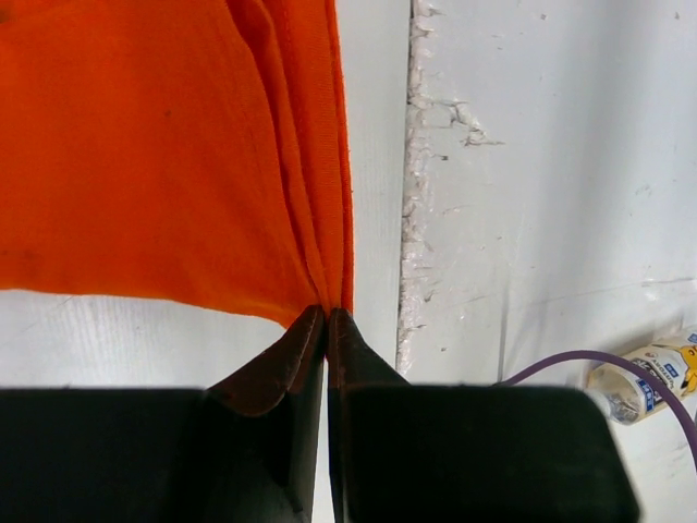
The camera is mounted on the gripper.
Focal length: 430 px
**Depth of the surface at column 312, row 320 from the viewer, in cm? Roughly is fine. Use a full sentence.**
In this image, the depth of the surface at column 312, row 320 is roughly 13 centimetres.

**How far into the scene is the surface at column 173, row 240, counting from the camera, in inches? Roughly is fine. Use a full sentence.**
In this image, the depth of the surface at column 173, row 240 is roughly 9 inches.

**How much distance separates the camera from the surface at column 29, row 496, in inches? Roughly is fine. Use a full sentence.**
The surface at column 29, row 496 sits 1 inch from the camera.

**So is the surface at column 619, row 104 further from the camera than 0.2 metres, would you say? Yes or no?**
yes

